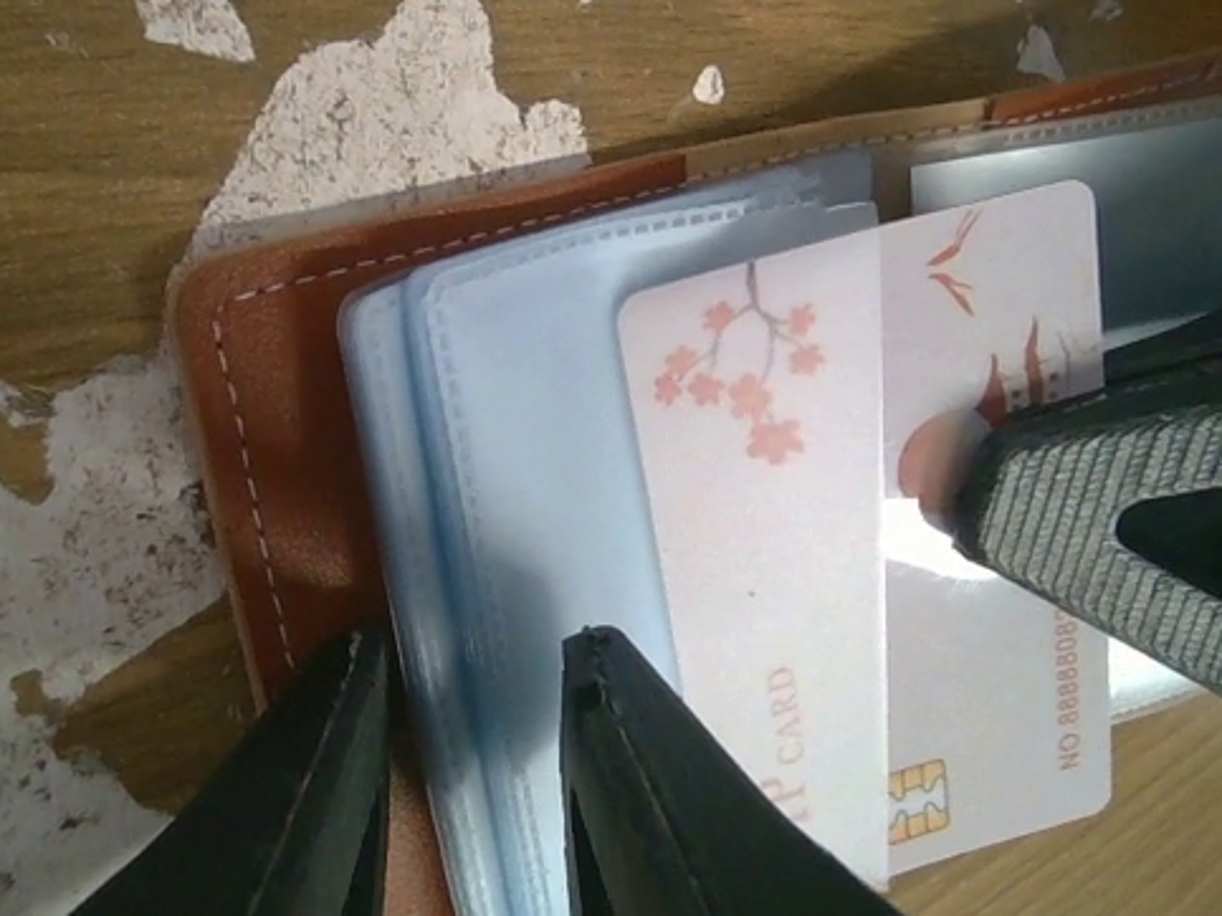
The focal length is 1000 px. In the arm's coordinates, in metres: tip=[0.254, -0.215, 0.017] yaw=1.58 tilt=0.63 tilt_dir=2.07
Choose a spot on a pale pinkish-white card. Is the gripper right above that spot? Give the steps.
Pale pinkish-white card: at (750, 358)
Going straight down, the gripper lands at: (474, 693)
Error right in the picture ≈ 0.031 m
Error up in the picture ≈ 0.030 m
Picture right, in the arm's axes = (cos(yaw), sin(yaw)) = (cos(1.58), sin(1.58)) = (-0.009, 1.000)
Picture up, in the arm's axes = (-sin(yaw), cos(yaw)) = (-1.000, -0.009)
Move = error right × picture right + error up × picture up = 0.031 × (-0.009, 1.000) + 0.030 × (-1.000, -0.009) = (-0.030, 0.031) m
Target = tip + move = (0.254, -0.215) + (-0.030, 0.031) = (0.224, -0.184) m
Distance to move = √((-0.030)² + 0.031²) = 0.043 m
Lined up (within 0.02 m)? 0.043 ≥ 0.02, so no
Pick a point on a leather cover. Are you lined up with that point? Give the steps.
Leather cover: at (254, 312)
Going straight down, the gripper lands at: (474, 693)
Error right in the picture ≈ -0.018 m
Error up in the picture ≈ 0.037 m
Picture right, in the arm's axes = (cos(yaw), sin(yaw)) = (cos(1.58), sin(1.58)) = (-0.009, 1.000)
Picture up, in the arm's axes = (-sin(yaw), cos(yaw)) = (-1.000, -0.009)
Move = error right × picture right + error up × picture up = -0.018 × (-0.009, 1.000) + 0.037 × (-1.000, -0.009) = (-0.037, -0.018) m
Target = tip + move = (0.254, -0.215) + (-0.037, -0.018) = (0.217, -0.233) m
Distance to move = √((-0.037)² + (-0.018)²) = 0.041 m
Lined up (within 0.02 m)? 0.041 ≥ 0.02, so no
